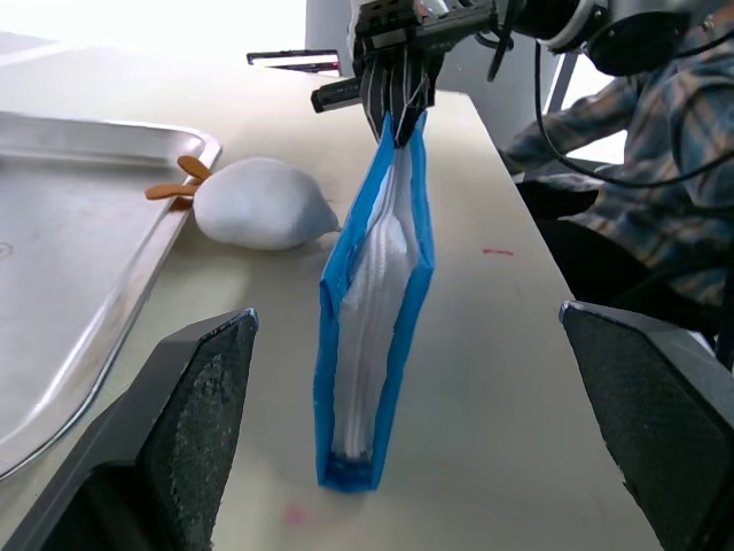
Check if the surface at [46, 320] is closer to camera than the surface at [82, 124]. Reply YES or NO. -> YES
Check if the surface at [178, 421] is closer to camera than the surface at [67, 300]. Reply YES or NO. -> YES
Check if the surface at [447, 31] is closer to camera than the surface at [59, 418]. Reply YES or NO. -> NO
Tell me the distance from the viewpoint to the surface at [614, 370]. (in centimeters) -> 8.1 cm
